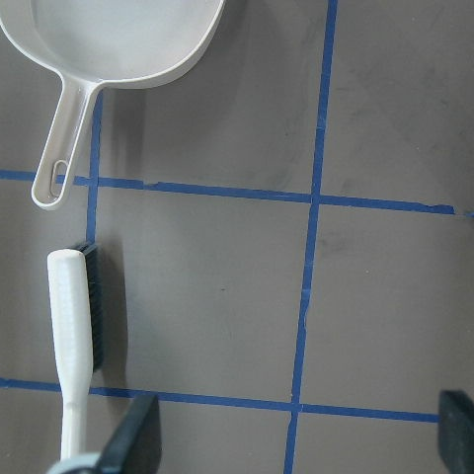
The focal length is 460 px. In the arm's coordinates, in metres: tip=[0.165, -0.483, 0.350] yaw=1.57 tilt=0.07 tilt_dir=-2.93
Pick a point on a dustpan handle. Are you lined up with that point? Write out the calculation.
Dustpan handle: at (73, 116)
Spot straight below the gripper: (279, 280)
Offset right in the picture: about -0.194 m
Offset up in the picture: about 0.169 m
Picture right, in the arm's axes = (cos(yaw), sin(yaw)) = (cos(1.57), sin(1.57)) = (0.001, 1.000)
Picture up, in the arm's axes = (-sin(yaw), cos(yaw)) = (-1.000, 0.001)
Move = offset right * picture right + offset up * picture up = -0.194 * (0.001, 1.000) + 0.169 * (-1.000, 0.001) = (-0.169, -0.194) m
New position = tip + move = (0.165, -0.483) + (-0.169, -0.194) = (-0.004, -0.677) m
Length of the move = sqrt((-0.169)^2 + (-0.194)^2) = 0.257 m
Lined up (within 0.02 m)? 0.257 >= 0.02, so no
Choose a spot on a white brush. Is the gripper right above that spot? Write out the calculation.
White brush: at (66, 264)
Spot straight below the gripper: (279, 280)
Offset right in the picture: about -0.211 m
Offset up in the picture: about 0.027 m
Picture right, in the arm's axes = (cos(yaw), sin(yaw)) = (cos(1.57), sin(1.57)) = (0.001, 1.000)
Picture up, in the arm's axes = (-sin(yaw), cos(yaw)) = (-1.000, 0.001)
Move = offset right * picture right + offset up * picture up = -0.211 * (0.001, 1.000) + 0.027 * (-1.000, 0.001) = (-0.027, -0.211) m
New position = tip + move = (0.165, -0.483) + (-0.027, -0.211) = (0.138, -0.694) m
Length of the move = sqrt((-0.027)^2 + (-0.211)^2) = 0.213 m
Lined up (within 0.02 m)? 0.213 >= 0.02, so no
